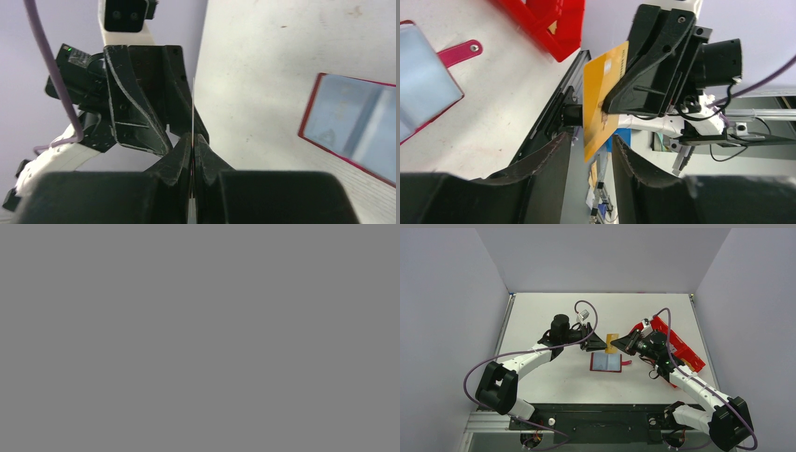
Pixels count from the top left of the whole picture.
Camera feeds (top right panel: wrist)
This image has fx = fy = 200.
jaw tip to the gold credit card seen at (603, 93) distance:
3.4 cm
